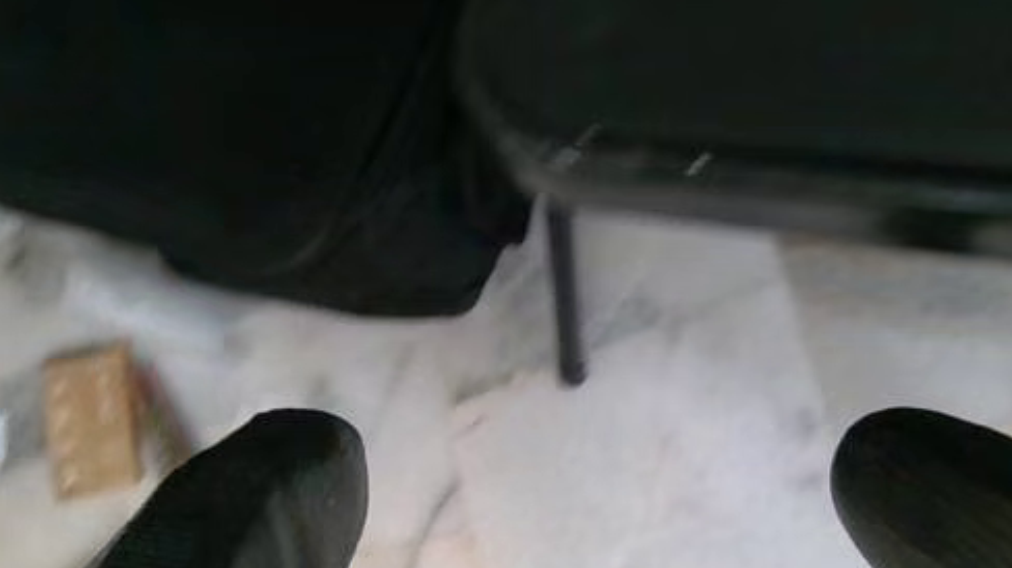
Q: The small brown box: how long?
A: 13.7 cm
Q: Estimate how far from the lens the small brown box is.
A: 80.4 cm
